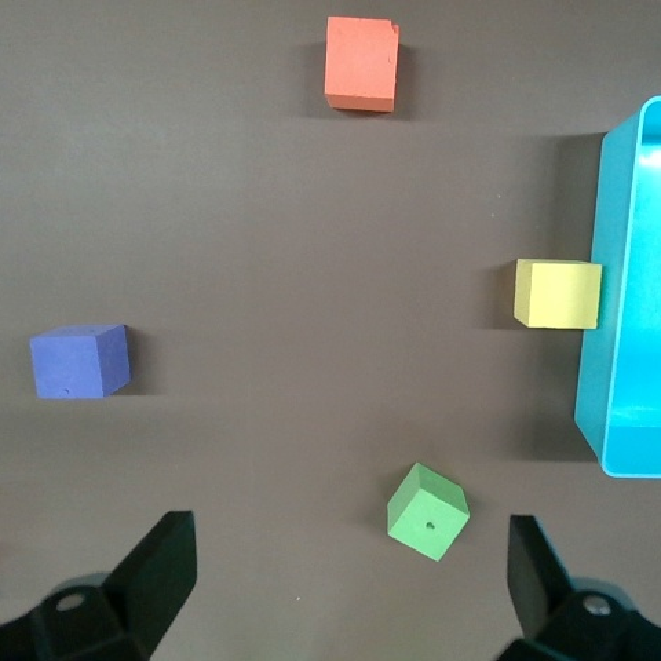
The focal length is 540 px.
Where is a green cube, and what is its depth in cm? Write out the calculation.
Pixel: (426, 512)
Opposite edges: (407, 545), (447, 479)
Size in the image = √((447 − 407)² + (545 − 479)²) = 77 px
Actual size ≈ 7.9 cm
Distance from the camera = focal length × actual size ÷ size in the image = 540 × 7.9 ÷ 77 = 55.4 cm
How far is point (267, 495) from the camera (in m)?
0.59
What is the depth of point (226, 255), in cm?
53.3
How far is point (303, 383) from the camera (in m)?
0.56
